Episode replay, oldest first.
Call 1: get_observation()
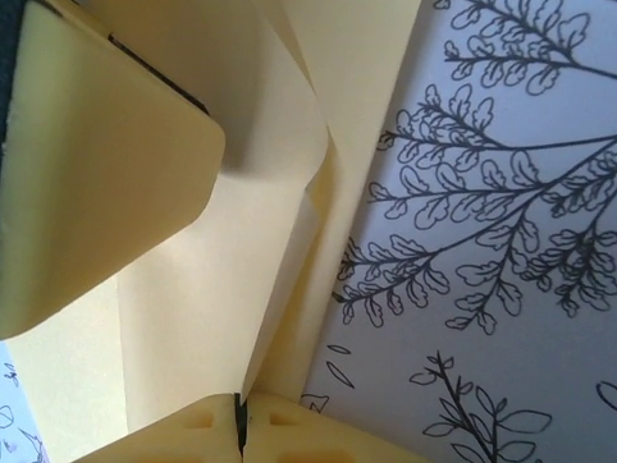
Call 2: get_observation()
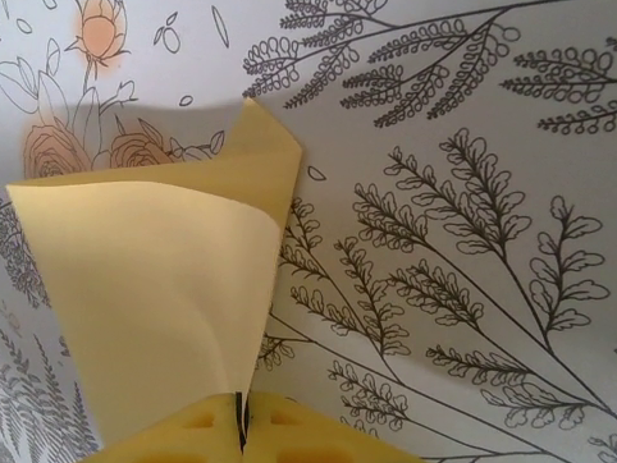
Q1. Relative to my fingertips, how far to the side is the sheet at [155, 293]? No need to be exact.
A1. Left: 2 cm

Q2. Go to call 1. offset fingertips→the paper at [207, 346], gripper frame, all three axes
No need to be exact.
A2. Left: 1 cm, up: 1 cm and forward: 1 cm

